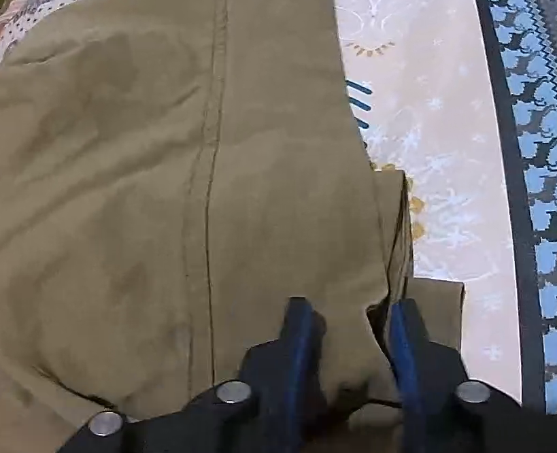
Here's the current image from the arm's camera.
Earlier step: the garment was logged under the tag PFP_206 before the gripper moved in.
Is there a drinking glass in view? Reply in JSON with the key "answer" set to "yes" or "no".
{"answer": "no"}

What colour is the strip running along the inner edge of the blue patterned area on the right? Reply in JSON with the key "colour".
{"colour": "black"}

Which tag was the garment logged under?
PFP_206

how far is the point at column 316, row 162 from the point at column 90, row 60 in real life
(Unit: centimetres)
about 12.8cm

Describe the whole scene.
A large piece of olive-brown cloth with a long seam lies over a pale, patterned surface. Dark gripper fingers with silvery round fasteners reach in from the bottom edge. Along the right side is a blue patterned area with a dark border.

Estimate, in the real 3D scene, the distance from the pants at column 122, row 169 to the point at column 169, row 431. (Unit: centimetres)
about 11.1cm

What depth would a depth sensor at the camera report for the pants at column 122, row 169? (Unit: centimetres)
about 15.8cm

